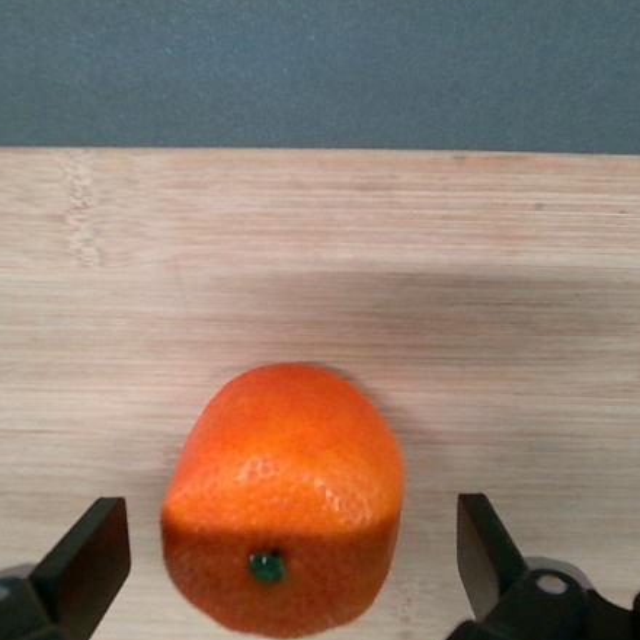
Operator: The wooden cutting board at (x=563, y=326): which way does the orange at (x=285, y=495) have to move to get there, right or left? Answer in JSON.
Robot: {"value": "right"}
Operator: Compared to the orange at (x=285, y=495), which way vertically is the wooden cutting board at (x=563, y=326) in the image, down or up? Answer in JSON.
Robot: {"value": "up"}
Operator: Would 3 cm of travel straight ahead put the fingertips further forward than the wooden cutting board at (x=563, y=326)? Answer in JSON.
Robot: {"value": true}
